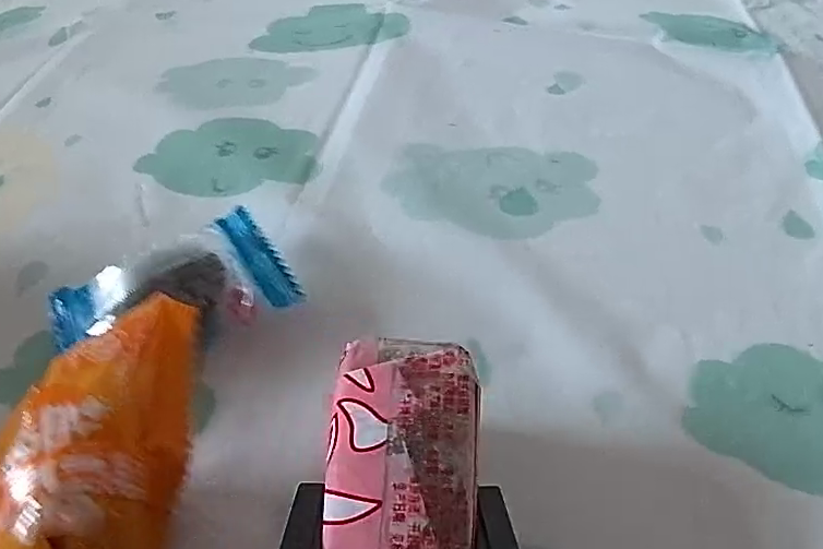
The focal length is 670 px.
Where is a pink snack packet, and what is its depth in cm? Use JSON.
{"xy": [400, 467], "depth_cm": 10.4}
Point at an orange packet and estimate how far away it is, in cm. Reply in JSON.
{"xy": [85, 467], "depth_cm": 10.5}
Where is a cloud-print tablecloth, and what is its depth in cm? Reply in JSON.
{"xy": [720, 202], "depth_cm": 19.5}
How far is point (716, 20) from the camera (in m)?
0.283
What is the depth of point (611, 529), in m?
0.131
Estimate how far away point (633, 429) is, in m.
0.146
